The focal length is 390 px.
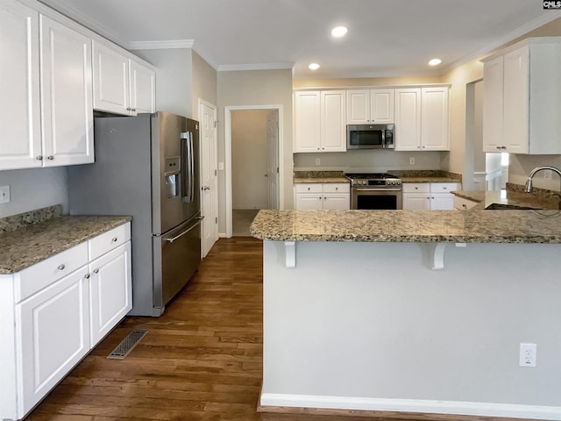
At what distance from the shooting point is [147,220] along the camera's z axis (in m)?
3.16

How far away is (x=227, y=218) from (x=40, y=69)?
392 cm

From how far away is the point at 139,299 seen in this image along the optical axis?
127 inches

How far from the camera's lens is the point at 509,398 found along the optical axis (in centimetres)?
195

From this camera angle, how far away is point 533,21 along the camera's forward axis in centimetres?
384

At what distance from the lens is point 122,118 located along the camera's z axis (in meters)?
3.07

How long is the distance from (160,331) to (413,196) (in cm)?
426

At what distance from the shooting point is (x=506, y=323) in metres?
1.92

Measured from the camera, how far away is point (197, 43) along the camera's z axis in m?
4.45

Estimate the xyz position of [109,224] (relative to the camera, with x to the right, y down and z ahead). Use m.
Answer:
(-1.23, 0.10, 2.82)

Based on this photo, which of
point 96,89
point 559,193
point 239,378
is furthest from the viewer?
point 559,193

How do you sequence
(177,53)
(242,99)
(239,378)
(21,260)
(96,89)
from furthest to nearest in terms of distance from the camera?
(242,99) → (177,53) → (96,89) → (239,378) → (21,260)

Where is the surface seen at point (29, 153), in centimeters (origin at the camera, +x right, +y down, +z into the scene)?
(-146, -33, 228)

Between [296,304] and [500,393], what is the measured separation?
43.2 inches

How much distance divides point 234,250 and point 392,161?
10.1 feet

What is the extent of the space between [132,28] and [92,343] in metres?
3.01

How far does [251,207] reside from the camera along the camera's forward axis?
9086mm

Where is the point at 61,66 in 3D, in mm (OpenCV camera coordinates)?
(-1430, -943, 2568)

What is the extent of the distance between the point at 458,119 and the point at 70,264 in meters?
5.50

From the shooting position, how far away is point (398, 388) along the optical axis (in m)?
1.99

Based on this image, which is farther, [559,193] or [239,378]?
[559,193]

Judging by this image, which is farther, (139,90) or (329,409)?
(139,90)

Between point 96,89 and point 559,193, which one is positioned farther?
point 559,193
